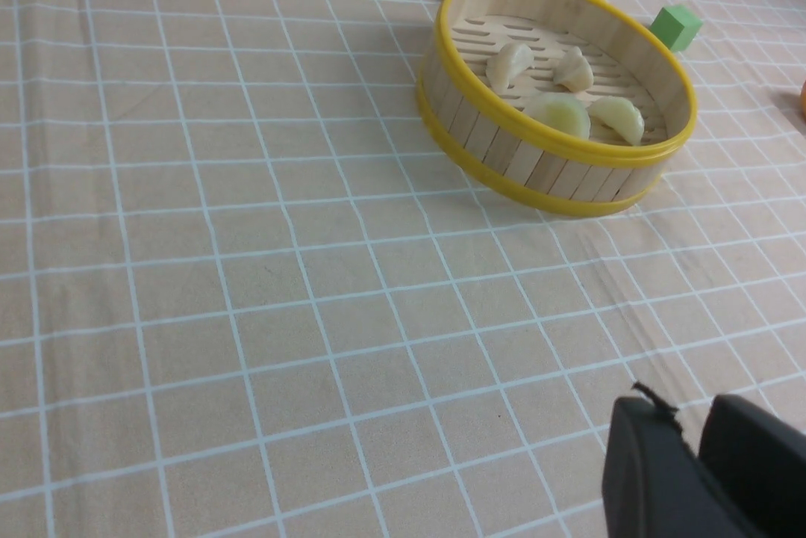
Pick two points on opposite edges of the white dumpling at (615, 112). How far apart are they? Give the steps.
Real size ~ 4.7 cm
Opposite edges: (597, 99), (643, 132)
Size in pixels = sqrt((643 - 597)**2 + (132 - 99)**2) = 57 px
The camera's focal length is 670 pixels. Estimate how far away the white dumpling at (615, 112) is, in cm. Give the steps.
Depth = focal length * real size / size in pixels = 670 * 4.7 / 57 = 55.2 cm
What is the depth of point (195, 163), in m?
0.456
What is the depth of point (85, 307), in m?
0.367
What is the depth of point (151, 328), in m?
0.371
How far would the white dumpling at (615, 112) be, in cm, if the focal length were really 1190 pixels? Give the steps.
Depth = focal length * real size / size in pixels = 1190 * 4.7 / 57 = 98.1 cm
